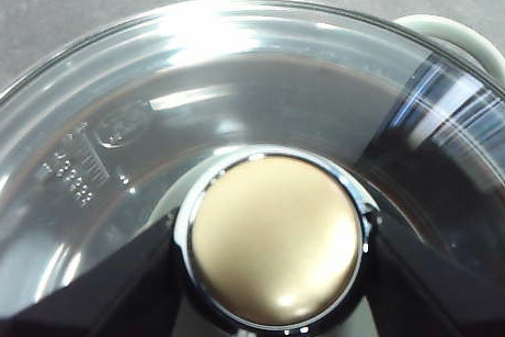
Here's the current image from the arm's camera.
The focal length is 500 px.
Horizontally in the image, is the round knob at x=276, y=240 on the left or the right of the lid at x=64, y=169? -> Right
Would the round knob at x=276, y=240 be too wide to fit between fingers spread 0.7 inches apart? -> Yes
From the camera's viewpoint, does the round knob at x=276, y=240 sit closer or farther than the lid at x=64, y=169? -> Closer
